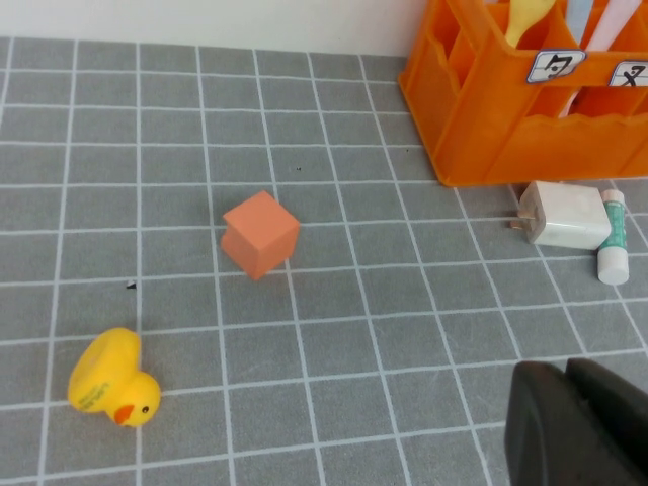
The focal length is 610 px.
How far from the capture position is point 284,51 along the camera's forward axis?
55.6cm

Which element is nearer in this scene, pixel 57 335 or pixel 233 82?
pixel 57 335

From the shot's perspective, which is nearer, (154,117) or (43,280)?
(43,280)

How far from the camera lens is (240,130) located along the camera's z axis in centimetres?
48.8

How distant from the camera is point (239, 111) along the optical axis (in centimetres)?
50.0

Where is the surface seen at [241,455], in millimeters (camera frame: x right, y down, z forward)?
(-44, 113, 341)

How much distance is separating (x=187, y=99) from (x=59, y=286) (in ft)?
0.63

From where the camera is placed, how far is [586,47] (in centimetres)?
46.7

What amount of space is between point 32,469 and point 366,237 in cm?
25.5

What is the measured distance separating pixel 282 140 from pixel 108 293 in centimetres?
18.7

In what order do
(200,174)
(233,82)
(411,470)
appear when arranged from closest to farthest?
1. (411,470)
2. (200,174)
3. (233,82)

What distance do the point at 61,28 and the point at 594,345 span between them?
482 millimetres

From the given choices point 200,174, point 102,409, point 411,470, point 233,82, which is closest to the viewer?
point 102,409

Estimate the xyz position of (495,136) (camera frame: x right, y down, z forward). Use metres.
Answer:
(0.127, -0.084, 0.447)

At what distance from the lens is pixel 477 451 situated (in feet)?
1.21

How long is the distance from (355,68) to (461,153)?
0.15m

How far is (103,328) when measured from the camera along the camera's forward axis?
14.56 inches

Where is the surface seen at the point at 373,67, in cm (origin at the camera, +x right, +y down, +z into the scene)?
(4.9, -17.0, 56.6)

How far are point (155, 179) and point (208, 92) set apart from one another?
105 millimetres

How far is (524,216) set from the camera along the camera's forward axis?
47.7 centimetres

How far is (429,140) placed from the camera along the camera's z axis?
1.647 ft

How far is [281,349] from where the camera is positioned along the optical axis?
382mm
